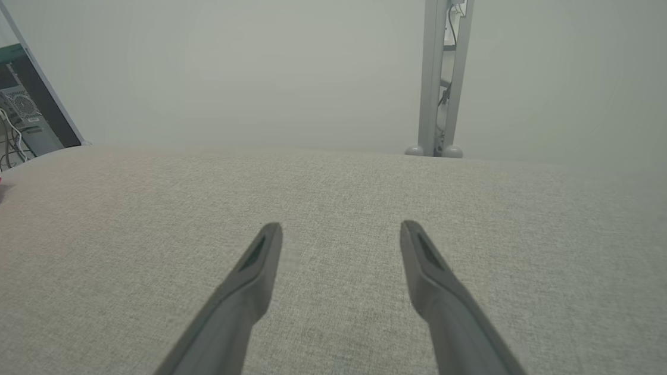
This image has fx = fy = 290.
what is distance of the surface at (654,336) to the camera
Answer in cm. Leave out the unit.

13.5

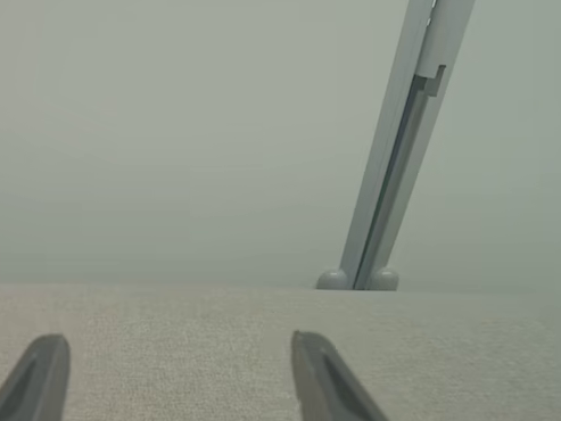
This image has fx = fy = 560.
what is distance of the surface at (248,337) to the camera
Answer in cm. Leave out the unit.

36.6

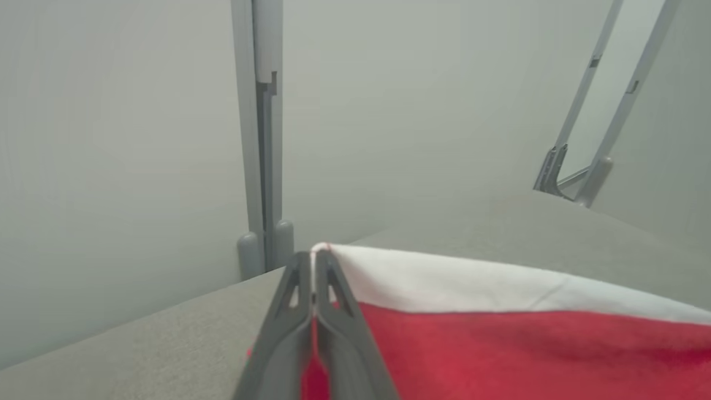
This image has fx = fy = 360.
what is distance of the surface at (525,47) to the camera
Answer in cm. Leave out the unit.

88.5

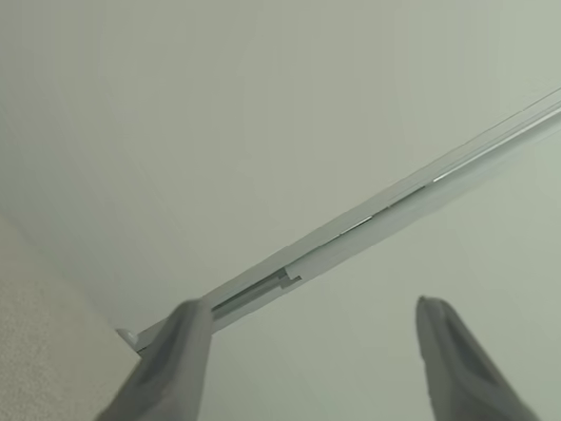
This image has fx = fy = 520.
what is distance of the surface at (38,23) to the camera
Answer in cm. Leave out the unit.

62.2

